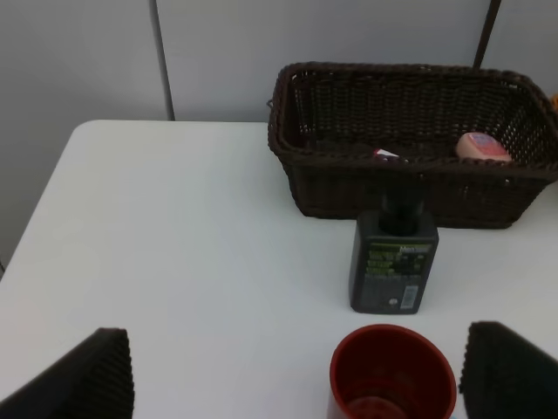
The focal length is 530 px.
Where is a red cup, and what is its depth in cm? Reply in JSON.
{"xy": [390, 373], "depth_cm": 42.0}
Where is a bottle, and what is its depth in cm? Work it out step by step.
Pixel: (396, 237)
Edges: (354, 245), (434, 256)
Apparent size = sqrt((434 - 354)**2 + (256 - 245)**2) = 81 px
True size ~ 6.6 cm
Distance from the camera = focal length * true size / apparent size = 530 * 6.6 / 81 = 43.2 cm
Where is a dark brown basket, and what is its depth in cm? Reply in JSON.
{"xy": [336, 113], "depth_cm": 67.3}
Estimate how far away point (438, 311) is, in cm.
50.4
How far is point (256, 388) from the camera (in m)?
0.446
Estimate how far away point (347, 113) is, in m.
0.673
